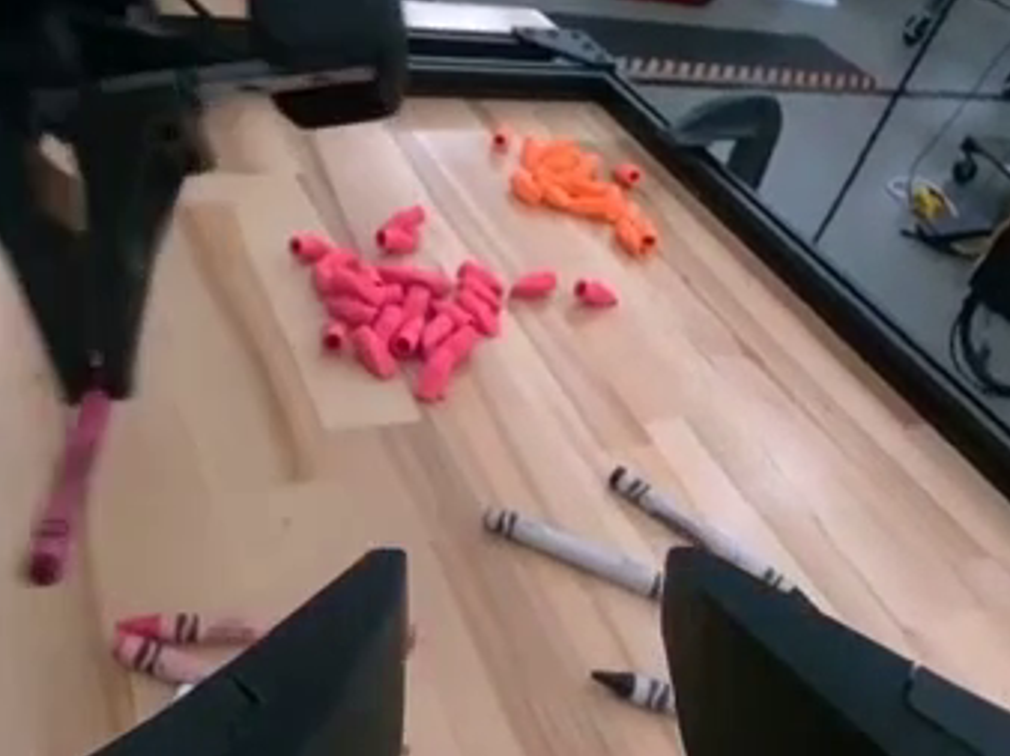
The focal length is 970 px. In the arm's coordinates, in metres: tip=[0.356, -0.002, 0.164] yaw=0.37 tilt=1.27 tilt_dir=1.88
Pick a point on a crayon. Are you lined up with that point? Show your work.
Crayon: at (64, 497)
Spot straight below the gripper: below the picture
Offset right in the picture: about -0.117 m
Offset up in the picture: about 0.166 m
Picture right, in the arm's axes = (cos(yaw), sin(yaw)) = (cos(0.37), sin(0.37)) = (0.932, 0.362)
Picture up, in the arm's axes = (-sin(yaw), cos(yaw)) = (-0.362, 0.932)
Move = offset right * picture right + offset up * picture up = -0.117 * (0.932, 0.362) + 0.166 * (-0.362, 0.932) = (-0.169, 0.112) m
Goal = tip + move = (0.356, -0.002) + (-0.169, 0.112) = (0.187, 0.110) m
Length of the move = sqrt((-0.169)^2 + 0.112^2) = 0.203 m
Lined up (within 0.02 m)? 0.203 >= 0.02, so no
